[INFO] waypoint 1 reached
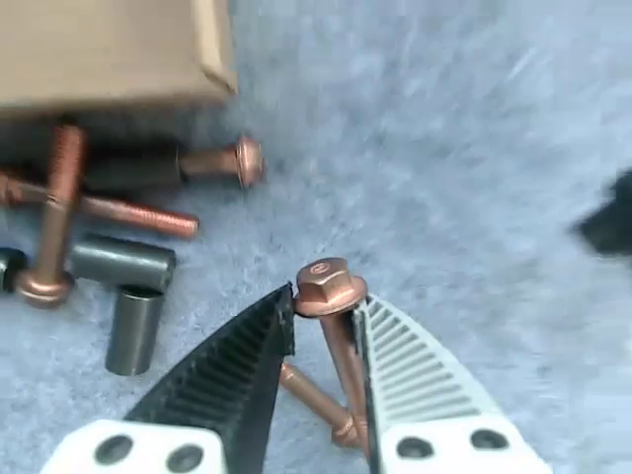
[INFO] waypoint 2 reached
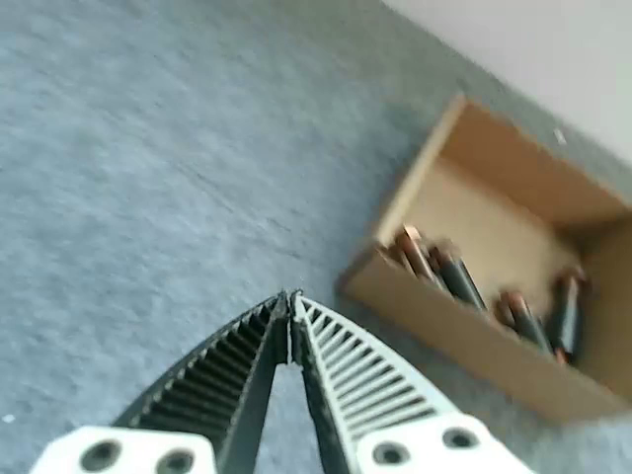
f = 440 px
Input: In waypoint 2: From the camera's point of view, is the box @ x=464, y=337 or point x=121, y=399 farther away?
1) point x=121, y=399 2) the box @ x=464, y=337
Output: 2
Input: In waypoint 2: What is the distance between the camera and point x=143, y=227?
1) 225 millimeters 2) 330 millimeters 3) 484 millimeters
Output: 1
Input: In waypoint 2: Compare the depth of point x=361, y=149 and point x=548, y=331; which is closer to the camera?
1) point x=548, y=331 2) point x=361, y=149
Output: 1
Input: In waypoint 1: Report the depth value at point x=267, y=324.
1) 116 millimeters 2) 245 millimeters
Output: 1
